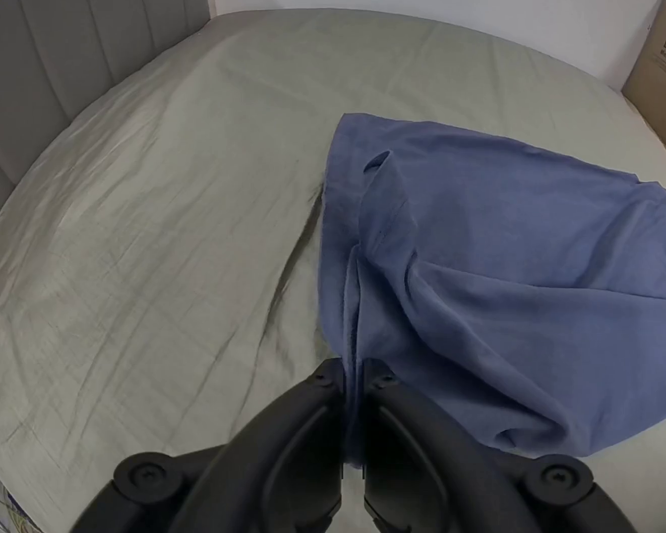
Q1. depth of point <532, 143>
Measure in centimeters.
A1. 29.1 centimeters

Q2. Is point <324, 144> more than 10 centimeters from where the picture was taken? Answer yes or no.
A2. yes

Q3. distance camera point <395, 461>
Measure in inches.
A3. 2.8 inches

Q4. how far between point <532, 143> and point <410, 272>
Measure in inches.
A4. 11.2 inches

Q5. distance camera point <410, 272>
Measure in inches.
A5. 7.4 inches

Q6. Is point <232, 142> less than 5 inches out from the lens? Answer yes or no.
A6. no

